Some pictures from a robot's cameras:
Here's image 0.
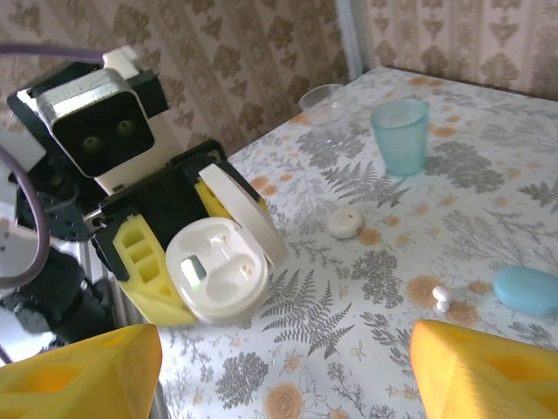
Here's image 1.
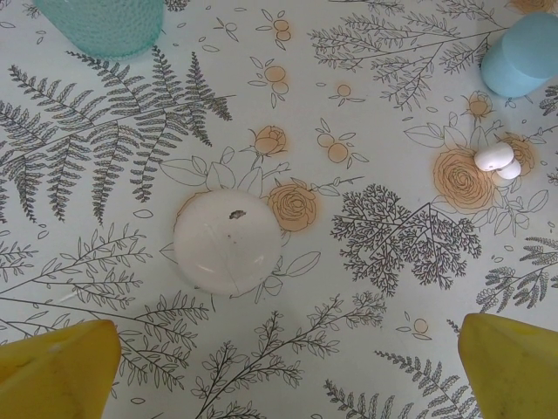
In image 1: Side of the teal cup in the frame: left.
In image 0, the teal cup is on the right.
